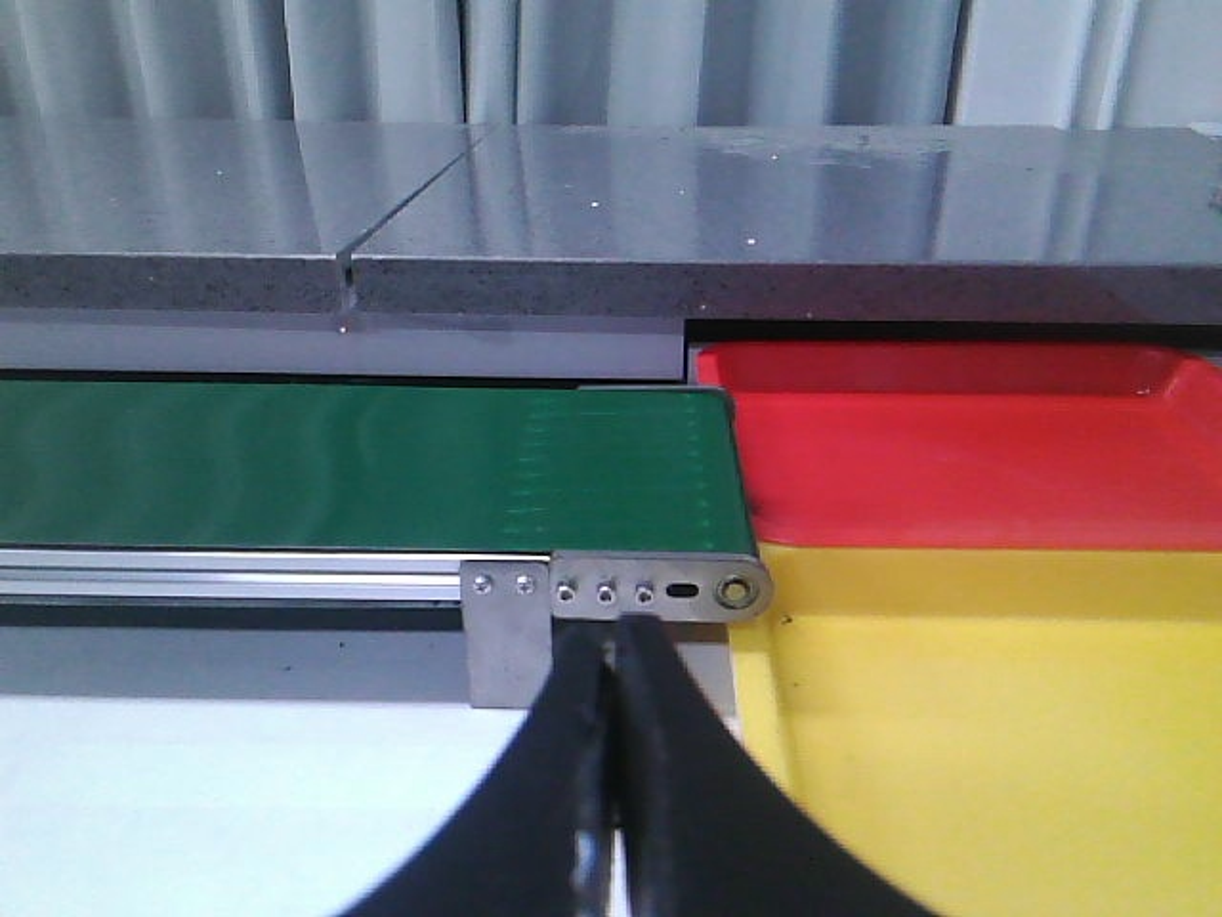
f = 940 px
position of the small metal bracket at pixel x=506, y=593 wrt camera, x right, y down, z forward, units centimeters? -> (-3.6, 5.7, 34.5)
